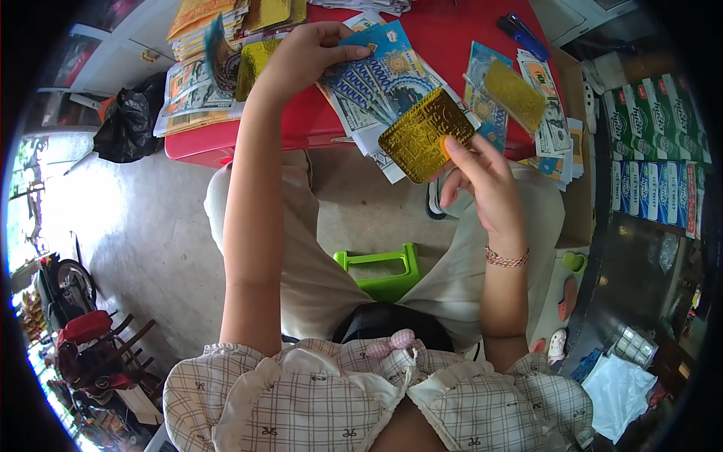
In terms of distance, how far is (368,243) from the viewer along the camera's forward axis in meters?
0.79

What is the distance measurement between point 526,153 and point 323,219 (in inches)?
24.64

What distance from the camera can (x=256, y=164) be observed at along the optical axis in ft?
0.64

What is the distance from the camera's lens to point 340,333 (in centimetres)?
36.1

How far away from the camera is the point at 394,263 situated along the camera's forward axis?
0.78m

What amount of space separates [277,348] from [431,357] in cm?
17.2

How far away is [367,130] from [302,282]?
0.22 m

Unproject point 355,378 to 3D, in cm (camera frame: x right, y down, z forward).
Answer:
(-0.8, 13.1, 17.9)

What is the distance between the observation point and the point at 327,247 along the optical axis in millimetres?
794

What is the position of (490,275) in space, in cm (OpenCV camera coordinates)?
(17.4, 5.8, 28.2)

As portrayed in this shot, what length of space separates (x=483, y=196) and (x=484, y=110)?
11.9 cm

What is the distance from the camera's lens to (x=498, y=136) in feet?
0.77

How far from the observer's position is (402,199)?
745 millimetres

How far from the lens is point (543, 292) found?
825mm

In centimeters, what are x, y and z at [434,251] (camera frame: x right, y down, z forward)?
(24.4, 6.5, 77.7)

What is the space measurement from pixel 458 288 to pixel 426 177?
221 millimetres

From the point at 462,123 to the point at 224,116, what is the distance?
279mm

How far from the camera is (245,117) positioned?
0.18m
